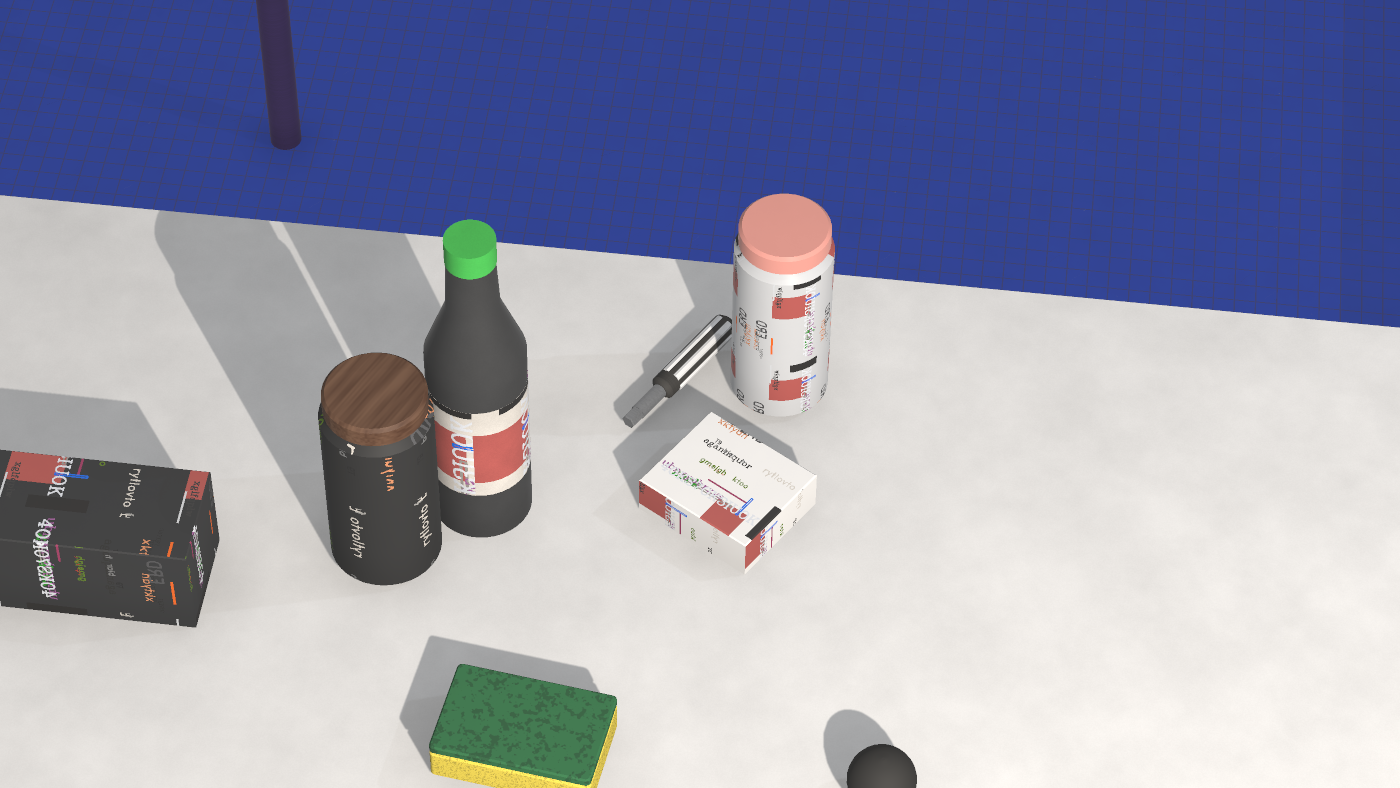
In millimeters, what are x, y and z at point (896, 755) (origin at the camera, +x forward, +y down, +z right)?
(2160, 203, 110)

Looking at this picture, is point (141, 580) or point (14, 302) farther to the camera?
point (14, 302)

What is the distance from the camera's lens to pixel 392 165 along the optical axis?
345.4cm

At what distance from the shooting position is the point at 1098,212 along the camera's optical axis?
11.239 ft

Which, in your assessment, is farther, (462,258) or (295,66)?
(295,66)

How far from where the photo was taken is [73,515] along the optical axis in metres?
2.23

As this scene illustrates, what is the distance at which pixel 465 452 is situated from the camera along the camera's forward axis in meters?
2.25

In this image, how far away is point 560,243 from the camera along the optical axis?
3.39 m

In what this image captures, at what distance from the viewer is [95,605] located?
2255 millimetres

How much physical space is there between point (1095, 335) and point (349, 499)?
1.648 ft

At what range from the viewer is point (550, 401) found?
2.38 metres

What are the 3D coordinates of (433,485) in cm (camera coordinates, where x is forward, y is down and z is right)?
(223.8, 5.3, -15.5)

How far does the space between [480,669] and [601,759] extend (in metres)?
0.09

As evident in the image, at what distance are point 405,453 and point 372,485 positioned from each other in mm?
30

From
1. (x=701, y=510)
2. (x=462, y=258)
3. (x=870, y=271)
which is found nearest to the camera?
(x=462, y=258)

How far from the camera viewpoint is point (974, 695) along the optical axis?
7.330 feet

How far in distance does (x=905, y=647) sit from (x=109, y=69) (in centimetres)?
150.3
